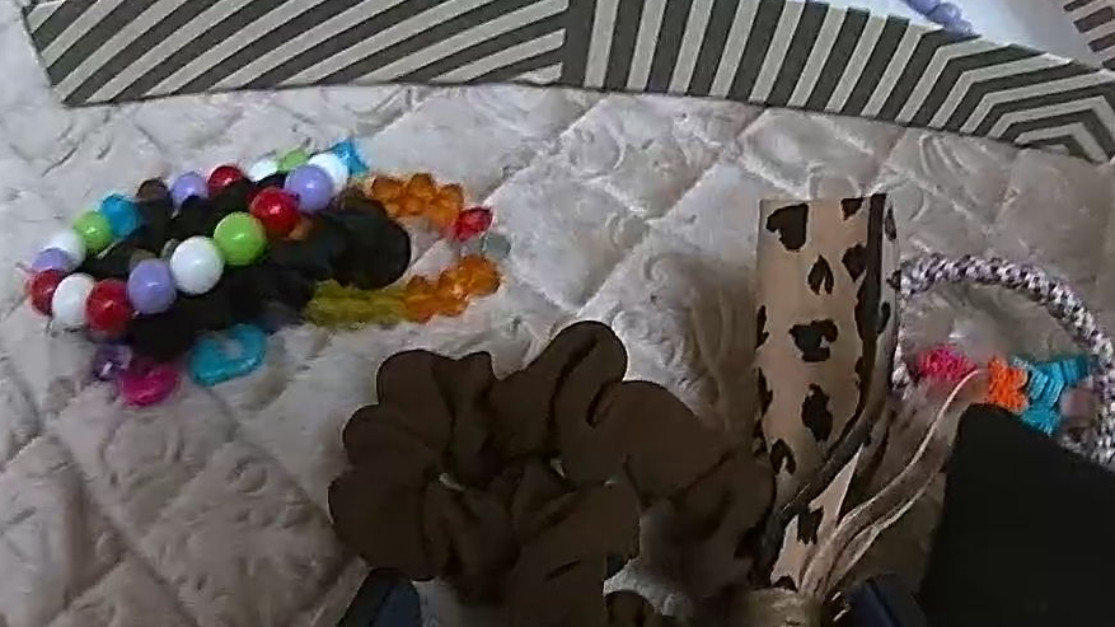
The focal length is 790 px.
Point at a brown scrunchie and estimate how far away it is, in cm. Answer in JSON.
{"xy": [511, 489], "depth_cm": 12.2}
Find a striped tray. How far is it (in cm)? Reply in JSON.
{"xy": [108, 41], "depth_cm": 15.3}
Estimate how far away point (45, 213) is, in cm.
15.3
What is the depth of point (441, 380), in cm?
13.2
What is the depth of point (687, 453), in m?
0.121
